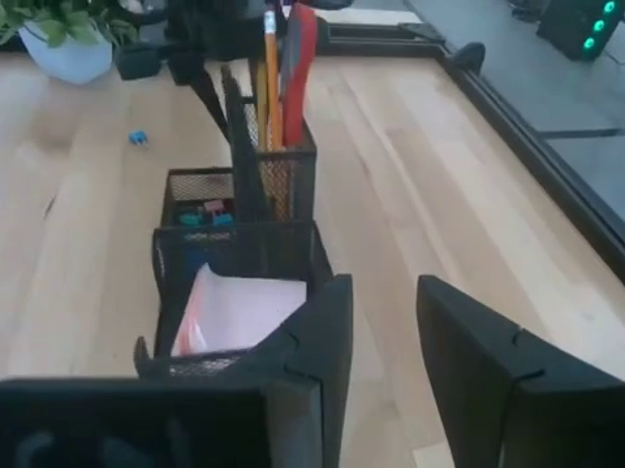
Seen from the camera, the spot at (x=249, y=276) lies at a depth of 293 mm.
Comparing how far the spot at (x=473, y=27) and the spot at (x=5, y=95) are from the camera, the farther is the spot at (x=473, y=27).
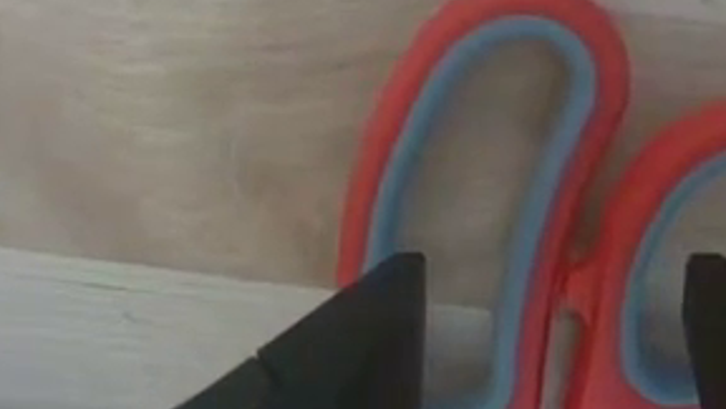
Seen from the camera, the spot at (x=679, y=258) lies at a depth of 109 mm.
